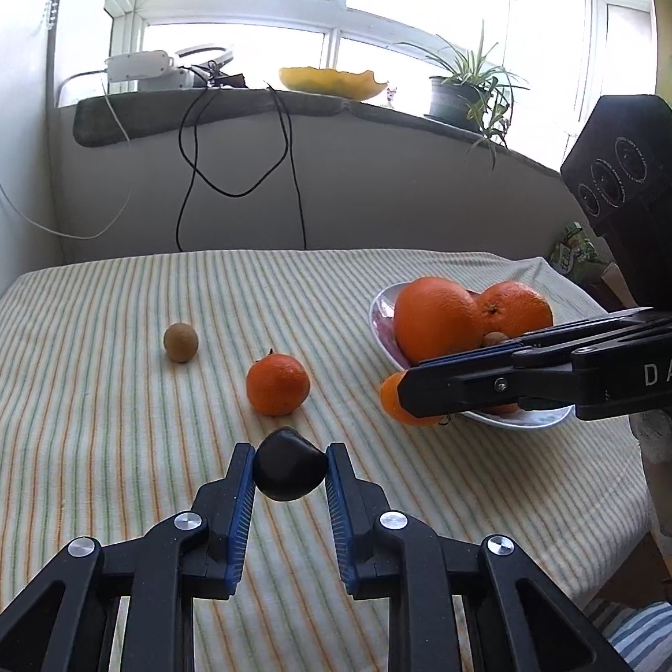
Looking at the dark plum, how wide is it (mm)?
23 mm
